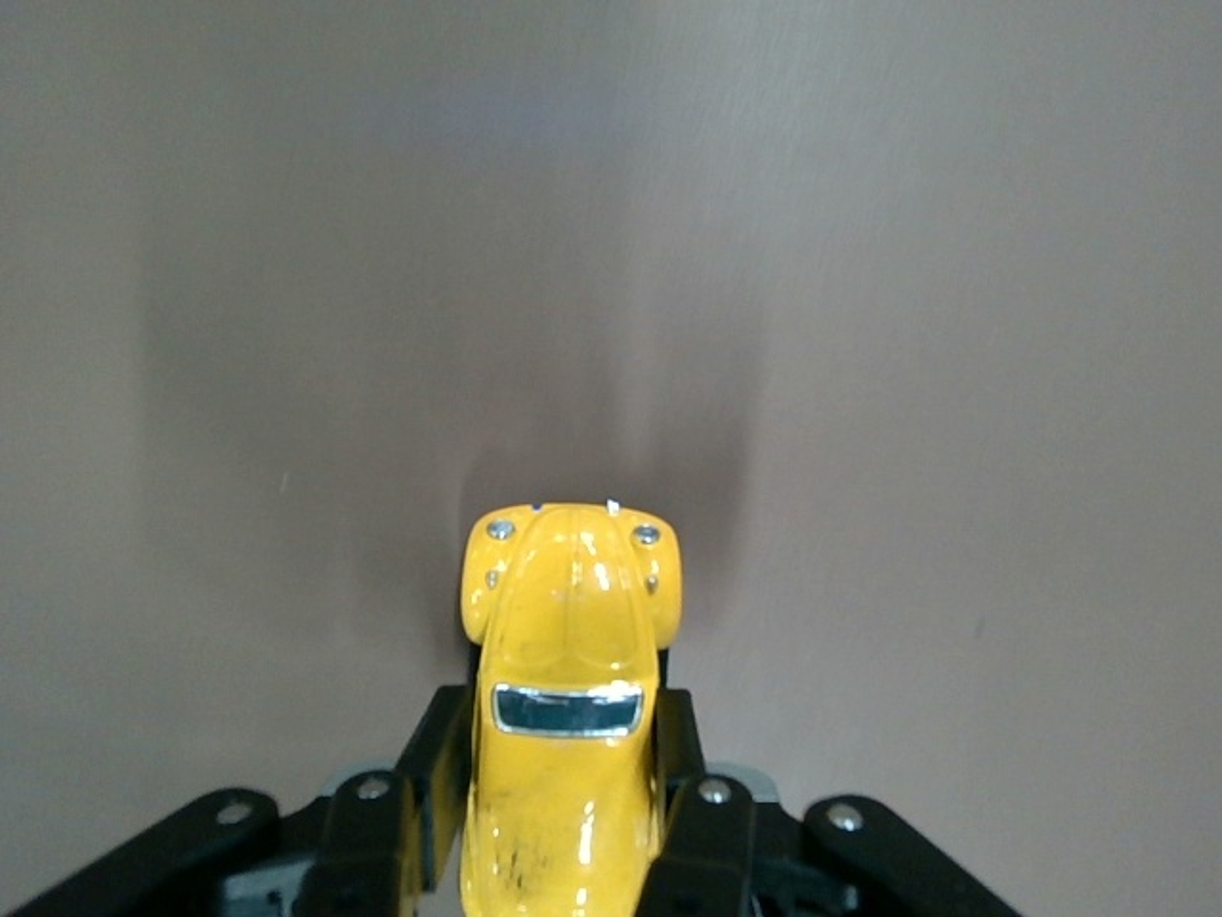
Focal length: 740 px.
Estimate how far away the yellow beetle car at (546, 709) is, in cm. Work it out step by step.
Physical size ≈ 3.3 cm
Opposite edges: (476, 709), (652, 709)
Apparent size = 652 - 476 = 176 px
Distance = focal length × physical size / apparent size = 740 × 3.3 / 176 = 13.9 cm
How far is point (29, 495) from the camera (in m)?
0.169
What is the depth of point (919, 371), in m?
0.172
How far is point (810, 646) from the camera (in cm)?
17.7
